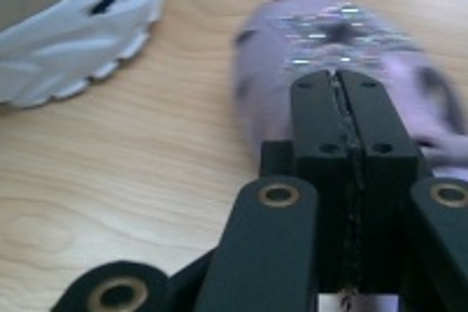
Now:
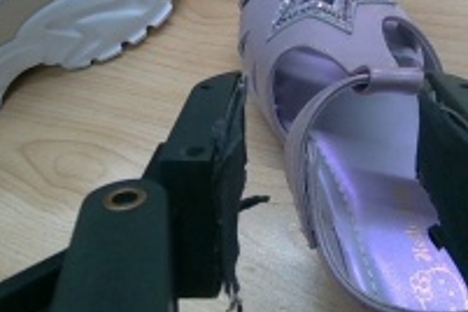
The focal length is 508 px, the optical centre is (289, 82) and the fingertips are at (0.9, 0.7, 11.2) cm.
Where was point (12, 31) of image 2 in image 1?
out of view
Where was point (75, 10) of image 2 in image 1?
[33, 39]
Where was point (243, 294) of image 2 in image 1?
out of view
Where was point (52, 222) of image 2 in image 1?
[2, 307]
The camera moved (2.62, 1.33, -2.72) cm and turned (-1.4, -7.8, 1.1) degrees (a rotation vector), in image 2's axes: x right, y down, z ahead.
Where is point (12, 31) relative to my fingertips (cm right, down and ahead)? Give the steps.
In image 1: out of view, so can't triangulate
Depth by eye ≈ 21.7 cm
Right of the camera = (x − centre x) × depth / focal length = (12 − 289) × 21.7 / 508 = -11.8 cm
Down from the camera = (y − centre y) × depth / focal length = (31 − 82) × 21.7 / 508 = -2.2 cm
Offset = (right, down, depth) − fingertips = (-11.8, -2.2, 21.7) − (0.9, 0.7, 11.2) = (-12.7, -2.9, 10.5) cm
Between the fingers? no
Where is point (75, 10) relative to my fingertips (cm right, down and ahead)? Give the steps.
In image 1: (33, 39)
Lens distortion: small
Without the rotation = (33, 39) rotated by (1.4, 7.8, -1.1) degrees = (113, 33)
Parallax in x = 113 − 75 = 38 px
Pixels from centre = 113 − 289 = -176 px
Depth = (focal length × move right − pixels from centre × move ahead) / parallax = (508 × 2.62 − (-176) × (-2.72)) / 38 = (1330.96 − 478.72) / 38 = 852.24 / 38 = 22.4 cm
Right of the camera = (x − centre x) × depth / focal length = (75 − 289) × 22.4 / 508 = -9.4 cm
Down from the camera = (y − centre y) × depth / focal length = (10 − 82) × 22.4 / 508 = -3.2 cm
Offset = (right, down, depth) − fingertips = (-9.4, -3.2, 22.4) − (0.9, 0.7, 11.2) = (-10.3, -3.9, 11.2) cm
Between the fingers? no
